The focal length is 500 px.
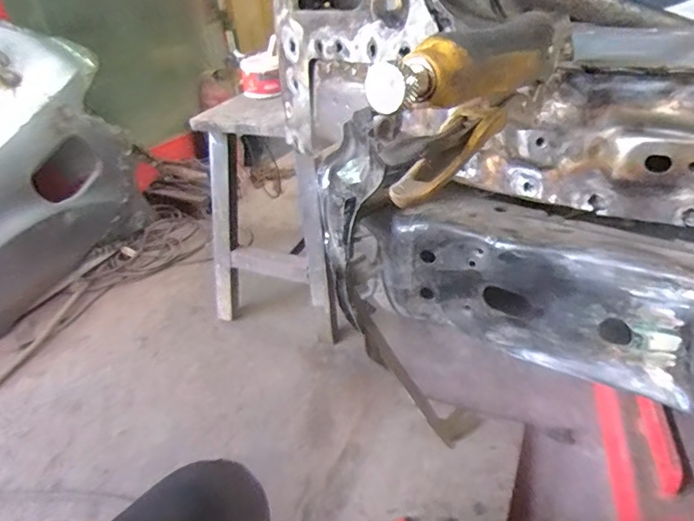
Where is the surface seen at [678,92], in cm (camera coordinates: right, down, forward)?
(20.1, -10.1, 30.1)

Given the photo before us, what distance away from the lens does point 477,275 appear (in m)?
0.424

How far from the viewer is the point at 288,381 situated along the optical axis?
4.069 feet

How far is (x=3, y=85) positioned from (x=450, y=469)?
5.157 feet

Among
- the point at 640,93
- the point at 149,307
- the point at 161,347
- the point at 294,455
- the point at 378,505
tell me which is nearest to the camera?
the point at 640,93

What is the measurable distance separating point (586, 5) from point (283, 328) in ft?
3.758

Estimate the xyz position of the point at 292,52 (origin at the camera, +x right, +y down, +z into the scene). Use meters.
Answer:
(-0.062, -0.235, 0.561)

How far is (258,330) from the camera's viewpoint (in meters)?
1.408

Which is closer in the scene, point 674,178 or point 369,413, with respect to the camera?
point 674,178

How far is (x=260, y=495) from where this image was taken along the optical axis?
0.523 metres

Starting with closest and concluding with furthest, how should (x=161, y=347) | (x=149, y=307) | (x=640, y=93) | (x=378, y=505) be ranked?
(x=640, y=93) < (x=378, y=505) < (x=161, y=347) < (x=149, y=307)

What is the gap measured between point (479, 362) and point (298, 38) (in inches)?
36.39

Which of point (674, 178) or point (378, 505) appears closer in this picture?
point (674, 178)

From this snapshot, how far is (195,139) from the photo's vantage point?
206.0 cm

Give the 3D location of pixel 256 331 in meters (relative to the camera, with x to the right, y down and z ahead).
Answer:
(-0.258, 0.202, 1.408)

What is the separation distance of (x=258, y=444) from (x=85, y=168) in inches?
41.17

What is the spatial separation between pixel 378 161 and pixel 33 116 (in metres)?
1.452

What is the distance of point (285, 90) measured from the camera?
59.6cm

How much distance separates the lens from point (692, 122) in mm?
300

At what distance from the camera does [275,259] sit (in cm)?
127.8

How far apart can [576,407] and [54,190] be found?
155.4cm

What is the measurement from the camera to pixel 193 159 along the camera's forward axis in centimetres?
209.3

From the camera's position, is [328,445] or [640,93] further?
[328,445]
